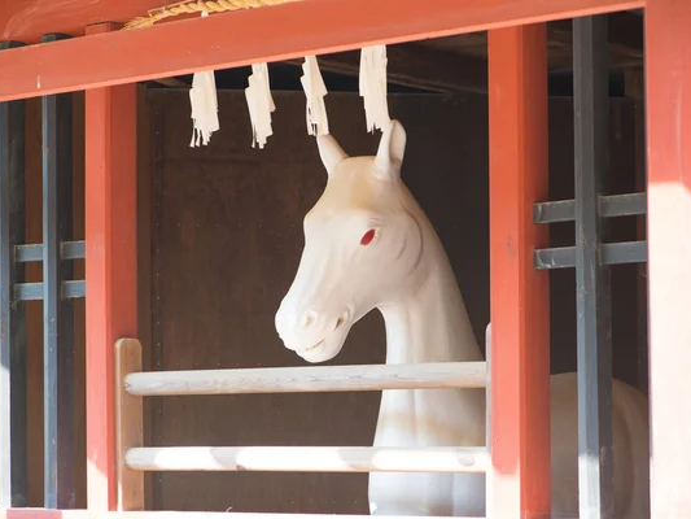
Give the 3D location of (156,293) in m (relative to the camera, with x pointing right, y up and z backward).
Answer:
(-1.13, -0.20, -12.45)

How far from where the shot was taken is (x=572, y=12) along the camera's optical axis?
5973 millimetres

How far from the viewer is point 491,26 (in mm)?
6288

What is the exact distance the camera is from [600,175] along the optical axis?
20.8 ft

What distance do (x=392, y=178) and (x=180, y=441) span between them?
4.54 m

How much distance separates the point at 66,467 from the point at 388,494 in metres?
1.26

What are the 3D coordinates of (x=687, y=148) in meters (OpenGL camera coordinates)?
(0.92, 0.30, -5.60)

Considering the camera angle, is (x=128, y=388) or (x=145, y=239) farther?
(x=145, y=239)

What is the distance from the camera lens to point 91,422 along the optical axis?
8.06 metres

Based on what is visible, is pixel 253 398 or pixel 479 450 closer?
pixel 479 450

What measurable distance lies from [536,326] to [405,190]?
201 centimetres

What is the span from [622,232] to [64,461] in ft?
20.2

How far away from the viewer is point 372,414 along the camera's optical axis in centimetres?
1309

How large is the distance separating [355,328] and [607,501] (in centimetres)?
675

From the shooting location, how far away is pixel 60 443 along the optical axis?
8104mm

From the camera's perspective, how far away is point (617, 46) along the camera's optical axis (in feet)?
36.5

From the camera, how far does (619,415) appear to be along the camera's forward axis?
29.3ft

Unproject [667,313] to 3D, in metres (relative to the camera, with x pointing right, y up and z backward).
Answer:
(0.87, -0.15, -5.62)

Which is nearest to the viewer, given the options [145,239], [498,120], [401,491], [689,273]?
[689,273]

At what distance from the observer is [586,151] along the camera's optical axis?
634cm

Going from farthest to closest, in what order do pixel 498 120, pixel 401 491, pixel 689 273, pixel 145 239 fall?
pixel 145 239 > pixel 401 491 > pixel 498 120 > pixel 689 273

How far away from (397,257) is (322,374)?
1.06 meters
